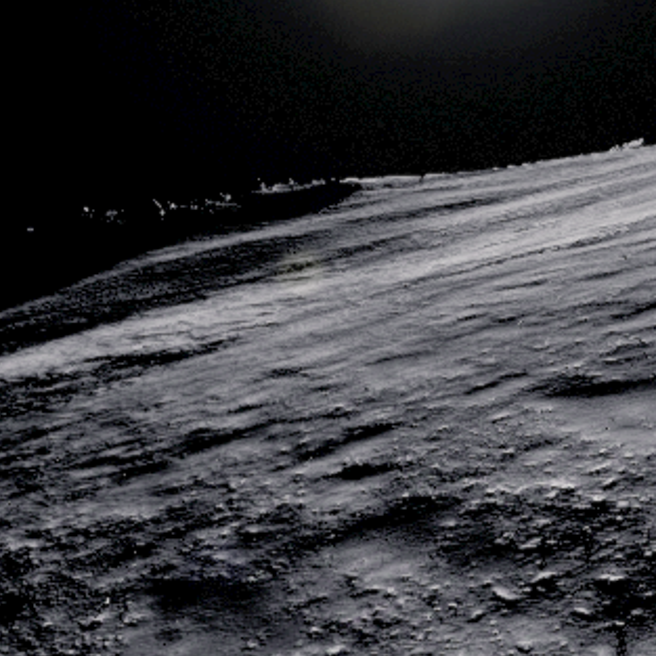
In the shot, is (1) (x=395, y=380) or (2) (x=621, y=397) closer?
(2) (x=621, y=397)

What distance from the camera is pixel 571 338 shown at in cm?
849

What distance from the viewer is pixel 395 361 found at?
10129 mm

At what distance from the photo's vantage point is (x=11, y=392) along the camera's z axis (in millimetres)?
21578

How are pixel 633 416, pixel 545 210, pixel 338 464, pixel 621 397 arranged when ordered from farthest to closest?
pixel 545 210 → pixel 338 464 → pixel 621 397 → pixel 633 416

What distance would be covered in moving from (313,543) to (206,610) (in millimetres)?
1000

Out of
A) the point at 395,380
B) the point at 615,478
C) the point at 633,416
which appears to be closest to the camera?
the point at 615,478

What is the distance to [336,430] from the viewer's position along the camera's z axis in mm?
7796

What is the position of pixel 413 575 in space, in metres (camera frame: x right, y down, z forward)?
(0.56, 1.67, 4.41)

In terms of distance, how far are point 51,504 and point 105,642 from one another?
4.45 meters

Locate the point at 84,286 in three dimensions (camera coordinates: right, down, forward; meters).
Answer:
(-19.11, -3.08, 51.38)

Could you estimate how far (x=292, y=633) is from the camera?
4.19 m

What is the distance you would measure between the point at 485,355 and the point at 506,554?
4.80 m

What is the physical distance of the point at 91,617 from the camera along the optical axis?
17.2ft

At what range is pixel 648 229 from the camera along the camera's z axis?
16.0 metres

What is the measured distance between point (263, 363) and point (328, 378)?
3.37 m

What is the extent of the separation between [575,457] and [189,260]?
48.3 metres

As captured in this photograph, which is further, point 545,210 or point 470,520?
point 545,210

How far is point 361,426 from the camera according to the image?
25.1 ft

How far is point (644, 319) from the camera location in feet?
27.4

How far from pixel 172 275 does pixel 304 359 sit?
1446 inches

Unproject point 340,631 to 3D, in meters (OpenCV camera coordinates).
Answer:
(0.07, 1.93, 4.06)
